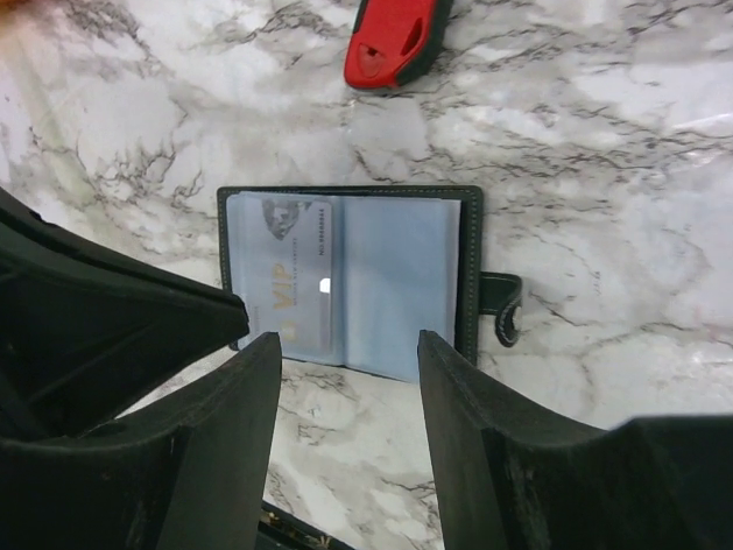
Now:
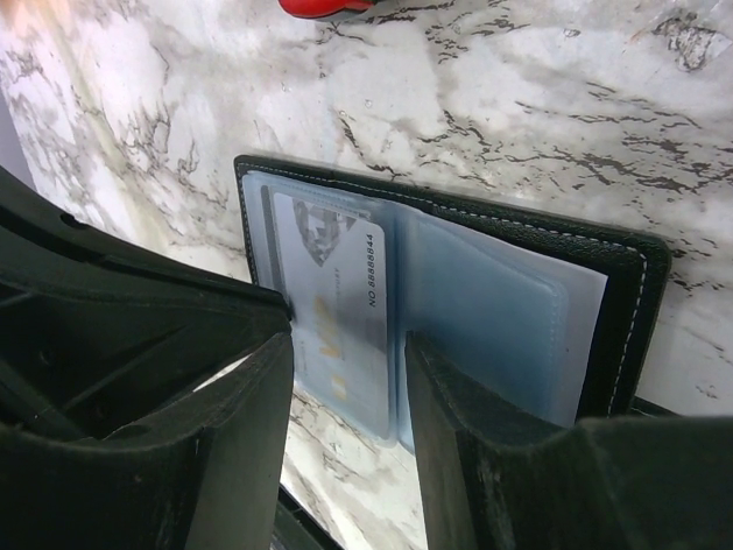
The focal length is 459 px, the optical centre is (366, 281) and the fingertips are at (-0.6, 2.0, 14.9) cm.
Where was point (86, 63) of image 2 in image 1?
[67, 108]
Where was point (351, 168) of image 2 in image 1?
[355, 181]
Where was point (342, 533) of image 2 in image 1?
[308, 506]
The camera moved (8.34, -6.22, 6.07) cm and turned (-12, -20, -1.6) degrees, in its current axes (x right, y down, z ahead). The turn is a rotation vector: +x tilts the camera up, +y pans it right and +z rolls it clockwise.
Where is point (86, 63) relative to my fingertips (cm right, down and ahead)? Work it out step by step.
Same point in image 1: (67, 108)
Lens distortion: small
Corrected for the turn = (67, 108) rotated by (12, 20, 1.6) degrees = (248, 17)
Disparity in x = 248 - 86 = 162 px
Pixels from centre = 248 - 366 = -118 px
Depth = (focal length · move right - pixels from centre · move ahead) / disparity = (459 · 8.34 - (-118) · 6.07) / 162 = (3828.06 - (-716.26)) / 162 = 4544.32 / 162 = 28.1 cm
Right of the camera ≈ -17.4 cm
Down from the camera ≈ -13.5 cm
Offset = (right, down, depth) - fingertips = (-17.4, -13.5, 28.1) - (-0.6, 2.0, 14.9) = (-16.8, -15.5, 13.2) cm
Between the fingers? no
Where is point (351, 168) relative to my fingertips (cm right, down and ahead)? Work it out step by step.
Same point in image 1: (355, 181)
Lens distortion: small
Corrected for the turn = (355, 181) rotated by (12, 20, 1.6) degrees = (532, 66)
Disparity in x = 532 - 351 = 181 px
Pixels from centre = 532 - 366 = 166 px
Depth = (focal length · move right - pixels from centre · move ahead) / disparity = (459 · 8.34 - 166 · 6.07) / 181 = (3828.06 - 1007.62) / 181 = 2820.44 / 181 = 15.6 cm
Right of the camera = (x - centre x) · depth / focal length = (351 - 366) · 15.6 / 459 = -0.5 cm
Down from the camera = (y - centre y) · depth / focal length = (168 - 281) · 15.6 / 459 = -3.8 cm
Offset = (right, down, depth) - fingertips = (-0.5, -3.8, 15.6) - (-0.6, 2.0, 14.9) = (0.1, -5.8, 0.7) cm
Between the fingers? no
